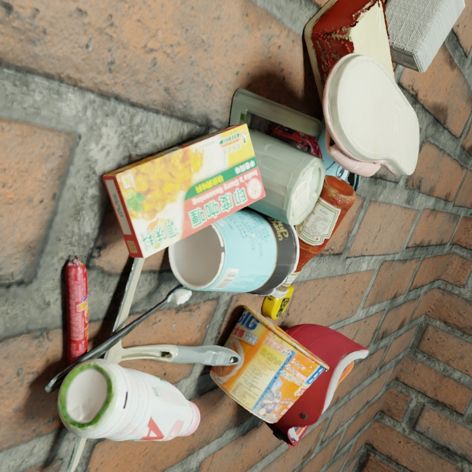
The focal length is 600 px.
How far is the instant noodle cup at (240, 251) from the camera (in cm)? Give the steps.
Opposite edges: (168, 247), (298, 256)
True size: about 14.4 cm
Size in the image = sqrt((298 - 168)^2 + (256 - 247)^2) = 130 px
Distance from the camera = focal length * true size / size in the image = 600 * 14.4 / 130 = 66.5 cm
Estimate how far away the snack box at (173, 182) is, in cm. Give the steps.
Opposite edges: (116, 217), (257, 162)
True size: about 14.0 cm
Size in the image = sqrt((257 - 116)^2 + (217 - 162)^2) = 151 px
Distance from the camera = focal length * true size / size in the image = 600 * 14.0 / 151 = 55.6 cm
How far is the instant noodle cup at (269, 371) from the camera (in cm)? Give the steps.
Opposite edges: (244, 306), (327, 370)
True size: about 15.1 cm
Size in the image = sqrt((327 - 244)^2 + (370 - 306)^2) = 105 px
Distance from the camera = focal length * true size / size in the image = 600 * 15.1 / 105 = 86.3 cm
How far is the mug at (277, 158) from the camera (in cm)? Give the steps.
Opposite edges: (239, 88), (298, 224)
True size: about 15.8 cm
Size in the image = sqrt((298 - 239)^2 + (224 - 88)^2) = 148 px
Distance from the camera = focal length * true size / size in the image = 600 * 15.8 / 148 = 64.1 cm
